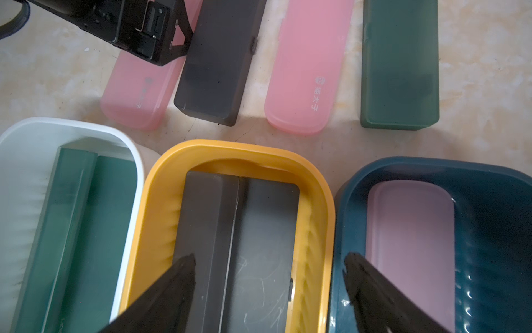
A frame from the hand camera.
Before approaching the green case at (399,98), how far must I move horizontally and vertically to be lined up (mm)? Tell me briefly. 137 millimetres right and 57 millimetres up, then it's aligned.
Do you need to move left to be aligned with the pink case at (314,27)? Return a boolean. false
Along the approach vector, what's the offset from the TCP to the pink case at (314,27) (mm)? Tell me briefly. I'd say 210 millimetres.
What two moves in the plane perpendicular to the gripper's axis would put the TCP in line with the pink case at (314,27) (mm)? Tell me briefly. The gripper should go 51 millimetres right and 126 millimetres up.
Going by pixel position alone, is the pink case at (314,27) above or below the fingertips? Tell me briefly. In the image, the pink case at (314,27) is above the fingertips.
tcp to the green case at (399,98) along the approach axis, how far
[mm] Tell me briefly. Approximately 149 millimetres.
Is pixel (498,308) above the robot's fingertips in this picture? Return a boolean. False.
